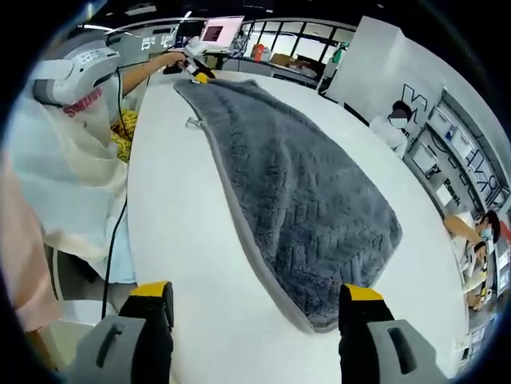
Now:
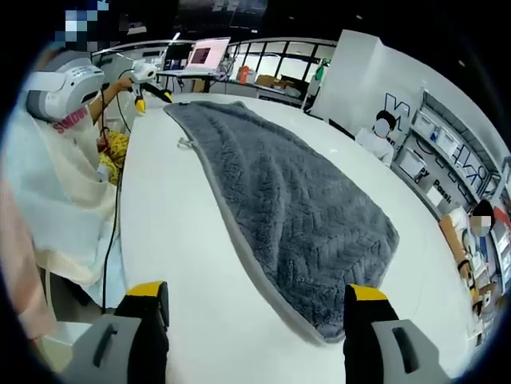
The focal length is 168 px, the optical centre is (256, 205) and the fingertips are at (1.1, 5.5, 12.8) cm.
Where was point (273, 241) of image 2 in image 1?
[275, 227]
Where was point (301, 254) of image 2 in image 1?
[301, 242]
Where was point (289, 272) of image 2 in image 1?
[287, 260]
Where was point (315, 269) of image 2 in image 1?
[314, 258]
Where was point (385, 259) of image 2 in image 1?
[385, 255]
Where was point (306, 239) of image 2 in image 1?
[308, 227]
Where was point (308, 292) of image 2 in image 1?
[304, 281]
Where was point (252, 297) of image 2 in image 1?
[250, 281]
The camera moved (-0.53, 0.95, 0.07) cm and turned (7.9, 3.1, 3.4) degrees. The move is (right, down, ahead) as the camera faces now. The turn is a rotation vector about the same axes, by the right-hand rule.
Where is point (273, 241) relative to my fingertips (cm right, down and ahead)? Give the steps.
Same point in image 1: (275, 227)
Lens distortion: small
With the camera's turn undone = (275, 227) rotated by (-7.9, -3.1, -3.4) degrees = (268, 250)
Parallax in y = 250 - 241 = 9 px, too small to triangulate
Estimated depth ~ 17.7 cm
Right of the camera = (x - centre x) * depth / focal length = (273 - 256) * 17.7 / 168 = 1.8 cm
Down from the camera = (y - centre y) * depth / focal length = (241 - 205) * 17.7 / 168 = 3.8 cm
From the fingertips = (right, down, depth) - fingertips = (1.8, 3.8, 17.7) - (1.1, 5.5, 12.8) = (0.7, -1.7, 4.9) cm
Is that point where the fingertips would close? no
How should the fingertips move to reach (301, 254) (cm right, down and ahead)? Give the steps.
Same point in image 1: (301, 242)
Lens distortion: too large to triangulate
Estimated depth ~ 17.1 cm
Right of the camera ~ 4.8 cm
Down from the camera ~ 5.3 cm
From the fingertips = (right, down, depth) - fingertips = (4.8, 5.3, 17.1) - (1.1, 5.5, 12.8) = (3.7, -0.2, 4.3) cm
Is that point where the fingertips would close? no
